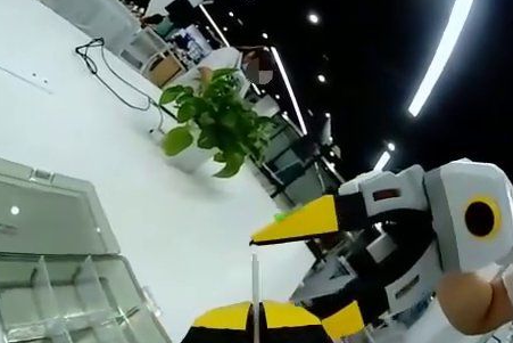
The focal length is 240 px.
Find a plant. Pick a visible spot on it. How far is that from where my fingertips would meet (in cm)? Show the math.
Where the fingertips would meet: pixel (261, 308), depth ~ 11.6 cm
Plant: pixel (215, 112), depth ~ 61.0 cm
Ahead = object depth - fingertip depth = 61.0 - 11.6 = 49.4 cm
Right of the fingertips ~ -10.8 cm
Down from the fingertips ~ -28.3 cm
Straight-line distance = sqrt(ahead**2 + right**2 + down**2) = sqrt(49.4**2 + (-10.8)**2 + (-28.3)**2) = 57.9 cm
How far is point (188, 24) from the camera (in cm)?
300.6
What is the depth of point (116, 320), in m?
0.20
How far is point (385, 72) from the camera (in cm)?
280.7
